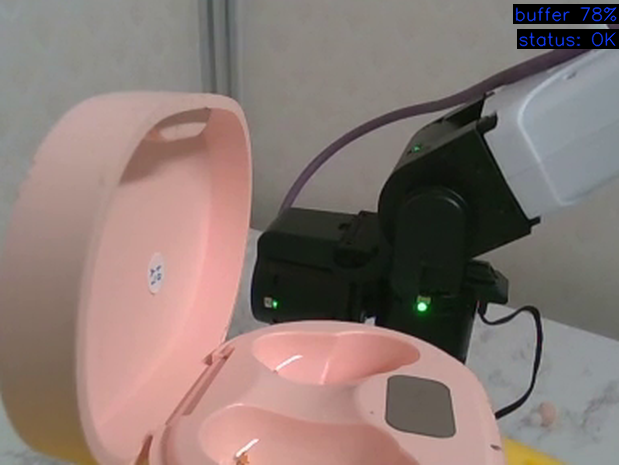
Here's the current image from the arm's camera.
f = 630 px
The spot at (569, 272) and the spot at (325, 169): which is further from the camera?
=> the spot at (325, 169)
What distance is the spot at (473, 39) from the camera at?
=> 67.3 centimetres
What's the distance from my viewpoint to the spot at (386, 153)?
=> 77.4 centimetres
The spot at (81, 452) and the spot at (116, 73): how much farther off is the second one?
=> 63.7 centimetres
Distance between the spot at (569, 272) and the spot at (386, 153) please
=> 25.7 centimetres
